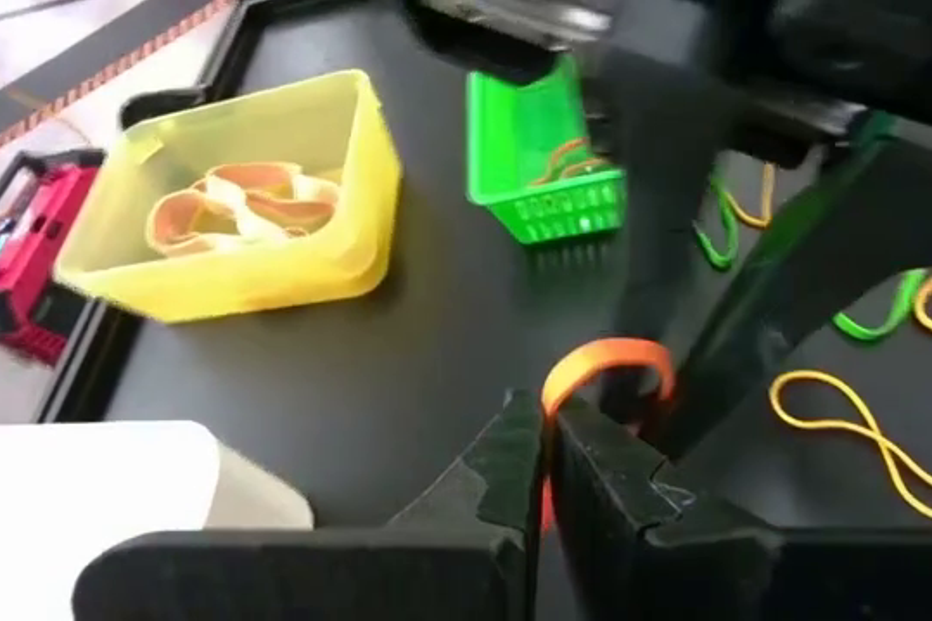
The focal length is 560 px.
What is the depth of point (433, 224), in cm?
34.5
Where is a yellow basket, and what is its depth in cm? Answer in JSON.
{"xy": [310, 121], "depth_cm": 36.0}
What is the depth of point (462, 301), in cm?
31.0
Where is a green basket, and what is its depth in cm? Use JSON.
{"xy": [526, 120], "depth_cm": 35.9}
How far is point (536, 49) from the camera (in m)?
0.144
